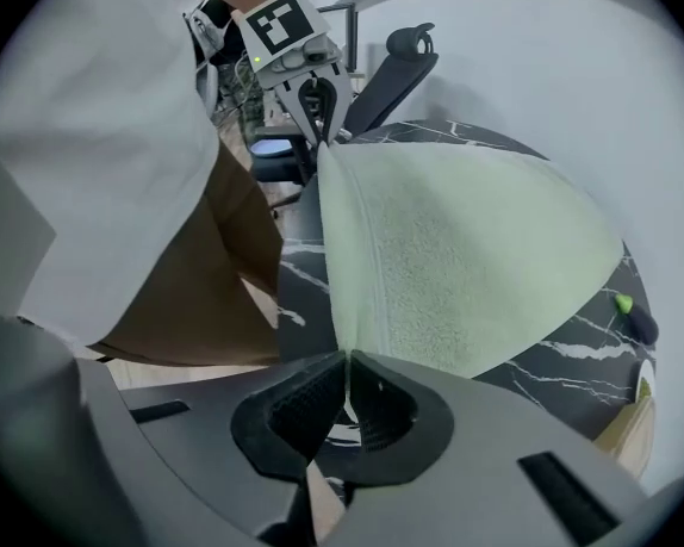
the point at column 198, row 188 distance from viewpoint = 15 cm
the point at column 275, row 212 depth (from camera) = 119 cm
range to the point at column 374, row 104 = 58 cm
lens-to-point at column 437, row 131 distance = 29 cm
